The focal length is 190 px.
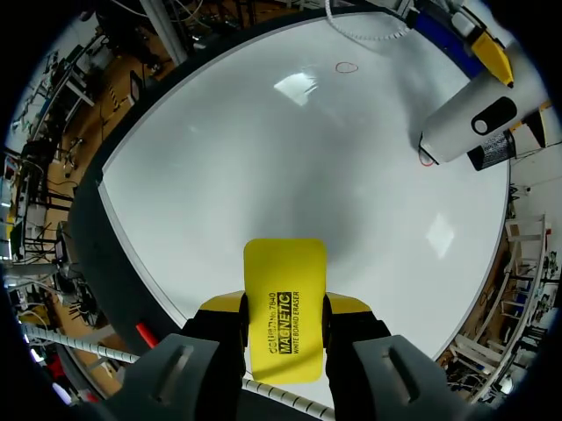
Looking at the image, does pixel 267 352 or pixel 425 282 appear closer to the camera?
pixel 267 352

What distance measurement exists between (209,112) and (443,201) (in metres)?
0.312

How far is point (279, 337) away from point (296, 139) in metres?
0.172

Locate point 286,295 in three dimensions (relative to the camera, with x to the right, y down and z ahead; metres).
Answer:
(0.001, 0.043, 0.093)

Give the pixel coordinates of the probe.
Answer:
(470, 127)

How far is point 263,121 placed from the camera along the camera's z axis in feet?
0.592

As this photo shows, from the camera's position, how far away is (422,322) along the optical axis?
6.27 inches

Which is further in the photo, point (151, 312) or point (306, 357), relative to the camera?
point (151, 312)

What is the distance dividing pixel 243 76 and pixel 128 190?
208 millimetres

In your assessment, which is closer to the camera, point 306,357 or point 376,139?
point 306,357

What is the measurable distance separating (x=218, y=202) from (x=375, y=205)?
15.7 cm

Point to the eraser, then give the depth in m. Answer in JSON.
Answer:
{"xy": [283, 307], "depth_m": 0.091}

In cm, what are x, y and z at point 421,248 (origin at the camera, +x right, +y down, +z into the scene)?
(15.8, 3.9, 16.9)

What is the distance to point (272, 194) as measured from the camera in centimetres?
17.2

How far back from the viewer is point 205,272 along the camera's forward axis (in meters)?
0.163

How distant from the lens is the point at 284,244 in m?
0.100

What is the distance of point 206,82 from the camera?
0.614 ft

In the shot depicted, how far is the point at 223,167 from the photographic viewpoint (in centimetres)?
17.4

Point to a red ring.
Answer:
(347, 67)

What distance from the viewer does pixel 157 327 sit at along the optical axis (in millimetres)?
156
